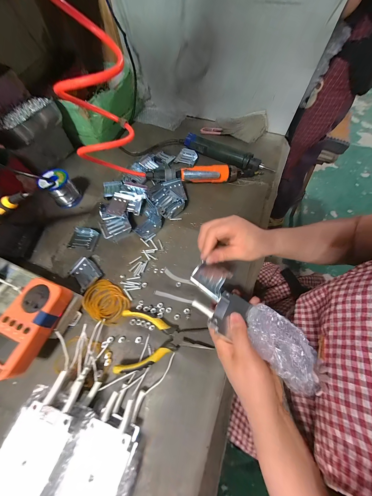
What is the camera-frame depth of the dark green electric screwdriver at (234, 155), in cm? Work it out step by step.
Edges: (184, 140), (274, 171)
Physical span parallel to the image plane ≈ 26.2 cm
Apparent span = √((274 - 184)² + (171 - 140)²) = 95 px
Focal length ≈ 180 px
Distance from the camera = focal length · physical span / apparent span = 180 · 26.2 / 95 = 49.6 cm
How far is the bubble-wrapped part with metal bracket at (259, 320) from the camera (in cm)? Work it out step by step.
Edges: (157, 290), (307, 397)
Physical span parallel to the image plane ≈ 25.5 cm
Apparent span = √((307 - 157)² + (397 - 290)²) = 184 px
Distance from the camera = focal length · physical span / apparent span = 180 · 25.5 / 184 = 24.9 cm
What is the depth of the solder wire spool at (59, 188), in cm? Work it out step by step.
Edges: (44, 172), (79, 203)
Physical span parallel to the image plane ≈ 11.3 cm
Apparent span = √((79 - 44)² + (203 - 172)²) = 47 px
Distance from the camera = focal length · physical span / apparent span = 180 · 11.3 / 47 = 43.3 cm
